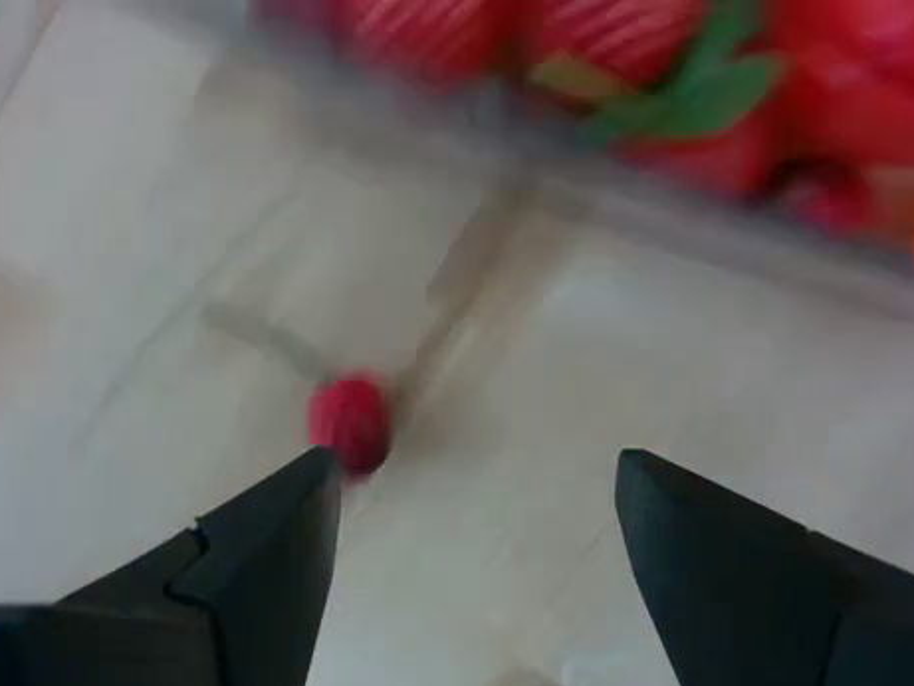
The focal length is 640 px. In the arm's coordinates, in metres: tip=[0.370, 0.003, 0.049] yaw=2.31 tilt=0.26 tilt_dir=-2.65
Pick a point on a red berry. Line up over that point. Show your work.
Red berry: pixel (347, 415)
Going straight down, the gripper lands at: (453, 426)
Offset right in the image ≈ -0.024 m
Offset up in the image ≈ 0.006 m
Image right, in the arm's axes = (cos(yaw), sin(yaw)) = (cos(2.31), sin(2.31)) = (-0.674, 0.739)
Image up, in the arm's axes = (-sin(yaw), cos(yaw)) = (-0.739, -0.674)
Move = offset right × image right + offset up × image up = -0.024 × (-0.674, 0.739) + 0.006 × (-0.739, -0.674) = (0.012, -0.022) m
Goal = tip + move = (0.370, 0.003) + (0.012, -0.022) = (0.382, -0.019) m
Distance to move = √(0.012² + (-0.022)²) = 0.025 m
Lined up before moving (within 0.02 m)? 0.025 ≥ 0.02, so no
